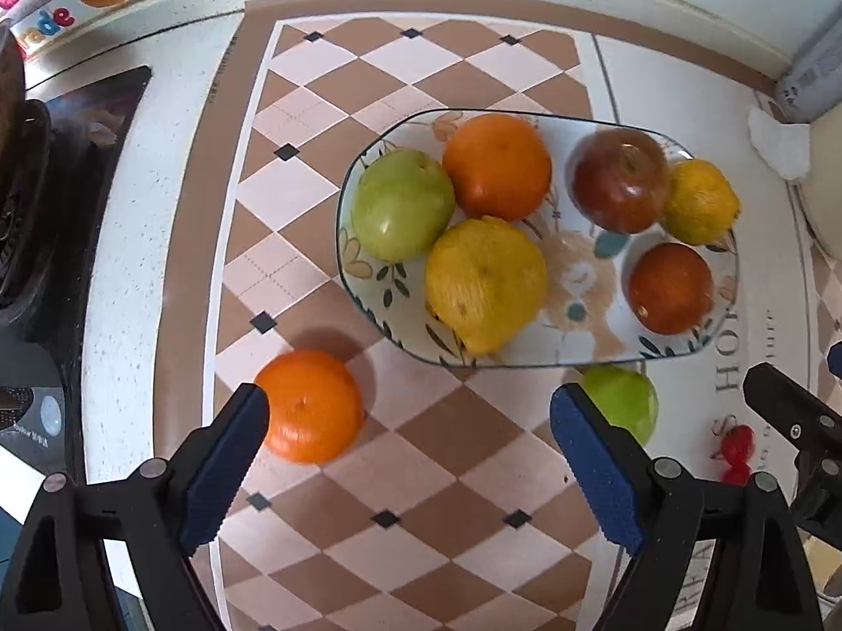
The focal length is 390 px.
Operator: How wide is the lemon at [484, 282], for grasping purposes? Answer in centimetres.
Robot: 5.8 cm
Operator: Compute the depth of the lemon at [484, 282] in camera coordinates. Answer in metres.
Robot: 0.169 m
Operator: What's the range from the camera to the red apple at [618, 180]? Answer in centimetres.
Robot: 18.9 cm
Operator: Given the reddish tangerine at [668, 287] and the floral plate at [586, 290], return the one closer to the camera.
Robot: The reddish tangerine
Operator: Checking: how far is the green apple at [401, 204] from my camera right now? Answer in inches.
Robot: 7.3 in
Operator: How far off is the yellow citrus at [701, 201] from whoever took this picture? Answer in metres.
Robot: 0.186 m
